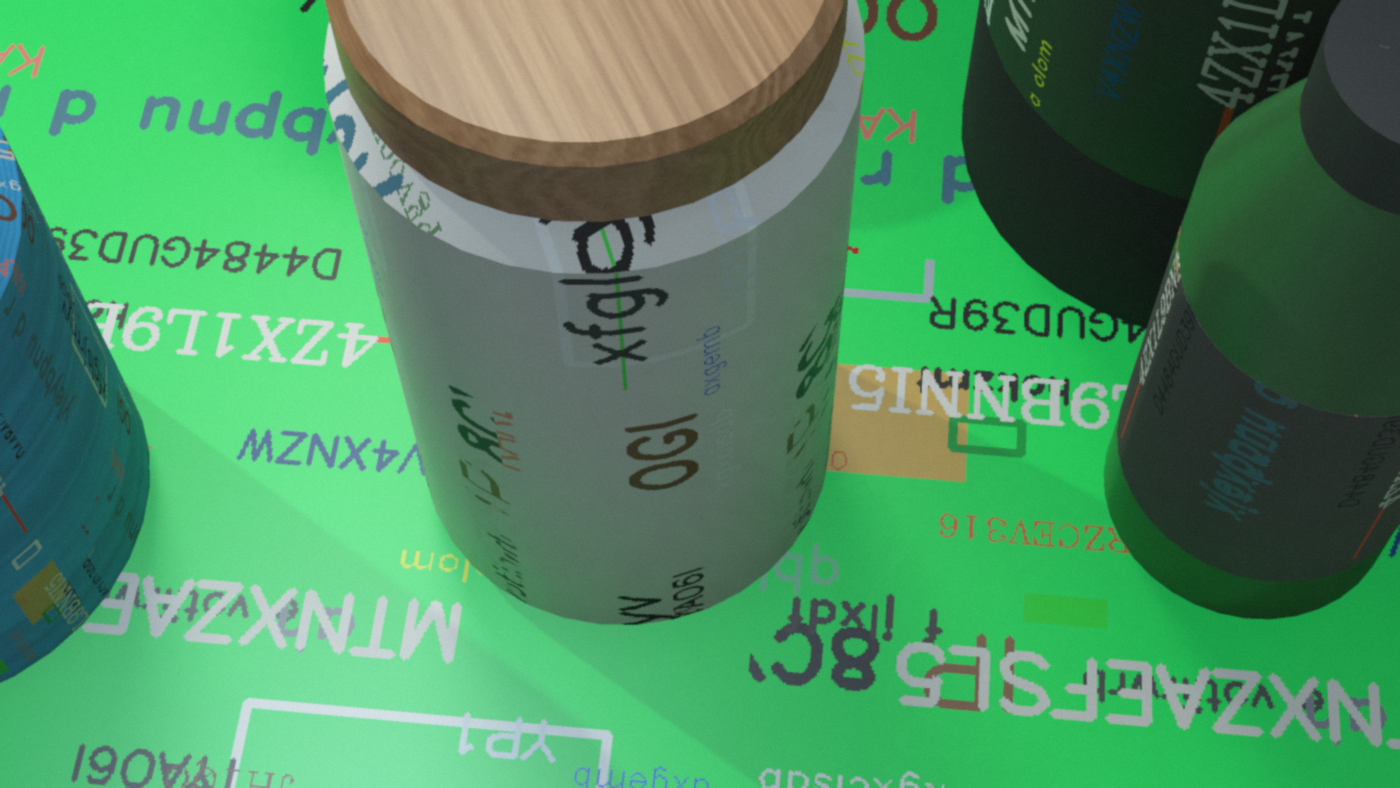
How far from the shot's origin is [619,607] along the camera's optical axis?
343 mm

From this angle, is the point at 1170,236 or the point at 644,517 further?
the point at 1170,236

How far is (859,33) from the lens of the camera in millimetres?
274

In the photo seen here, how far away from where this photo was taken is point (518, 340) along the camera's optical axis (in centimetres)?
27.3

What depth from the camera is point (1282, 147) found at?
282mm

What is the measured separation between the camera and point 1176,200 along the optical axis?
34.9 centimetres

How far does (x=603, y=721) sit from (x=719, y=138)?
132mm

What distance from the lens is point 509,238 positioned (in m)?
0.26

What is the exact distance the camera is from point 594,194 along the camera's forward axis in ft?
0.81

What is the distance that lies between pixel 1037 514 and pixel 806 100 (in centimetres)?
13.1

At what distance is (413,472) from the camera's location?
14.56 inches

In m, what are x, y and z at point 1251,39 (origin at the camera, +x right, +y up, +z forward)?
(0.080, 0.051, 0.312)

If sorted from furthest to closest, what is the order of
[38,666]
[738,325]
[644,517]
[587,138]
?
[38,666] → [644,517] → [738,325] → [587,138]

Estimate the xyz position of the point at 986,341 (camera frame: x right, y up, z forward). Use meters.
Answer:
(0.051, 0.009, 0.382)

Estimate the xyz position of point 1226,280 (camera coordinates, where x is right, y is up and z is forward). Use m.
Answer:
(0.071, 0.015, 0.290)

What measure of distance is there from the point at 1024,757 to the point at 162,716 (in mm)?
139

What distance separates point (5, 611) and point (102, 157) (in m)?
0.11

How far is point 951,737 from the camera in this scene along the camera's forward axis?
0.34 metres

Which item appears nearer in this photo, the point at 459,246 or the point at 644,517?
the point at 459,246

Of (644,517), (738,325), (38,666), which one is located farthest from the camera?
(38,666)

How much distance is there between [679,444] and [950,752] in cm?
8.1

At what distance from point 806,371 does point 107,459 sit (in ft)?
0.37
